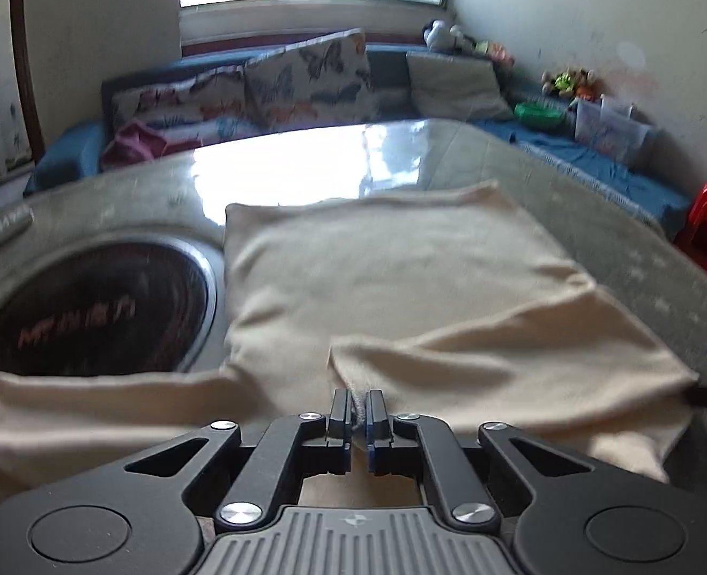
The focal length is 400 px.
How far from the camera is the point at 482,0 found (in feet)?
7.390

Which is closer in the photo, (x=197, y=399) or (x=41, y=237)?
(x=197, y=399)

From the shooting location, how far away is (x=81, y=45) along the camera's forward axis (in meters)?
1.275

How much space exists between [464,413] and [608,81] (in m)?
2.369

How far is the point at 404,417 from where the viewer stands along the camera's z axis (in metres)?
0.113

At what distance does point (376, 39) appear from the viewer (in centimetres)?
221.8

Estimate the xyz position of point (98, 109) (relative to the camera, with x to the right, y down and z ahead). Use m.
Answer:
(-1.220, -0.866, 1.485)

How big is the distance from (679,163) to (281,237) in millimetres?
2122

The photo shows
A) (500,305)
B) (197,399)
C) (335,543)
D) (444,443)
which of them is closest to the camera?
(335,543)

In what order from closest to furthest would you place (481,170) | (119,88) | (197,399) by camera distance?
(197,399) < (481,170) < (119,88)

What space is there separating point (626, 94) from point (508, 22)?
3.380 ft

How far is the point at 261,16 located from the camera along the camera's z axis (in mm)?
2079

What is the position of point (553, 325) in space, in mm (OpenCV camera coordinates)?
(130, 24, 236)

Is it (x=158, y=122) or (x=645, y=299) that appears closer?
(x=645, y=299)

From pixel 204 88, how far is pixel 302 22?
115.8 cm

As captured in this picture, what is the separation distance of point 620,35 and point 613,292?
219.1 cm

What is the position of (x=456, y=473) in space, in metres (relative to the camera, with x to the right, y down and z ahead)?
(0.021, 0.038, 0.075)

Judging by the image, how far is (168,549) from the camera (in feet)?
0.151

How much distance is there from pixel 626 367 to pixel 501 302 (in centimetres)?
10.1

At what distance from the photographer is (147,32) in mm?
1418

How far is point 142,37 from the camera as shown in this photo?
1416 mm

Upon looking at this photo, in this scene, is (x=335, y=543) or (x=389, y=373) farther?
(x=389, y=373)

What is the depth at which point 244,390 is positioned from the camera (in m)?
0.191
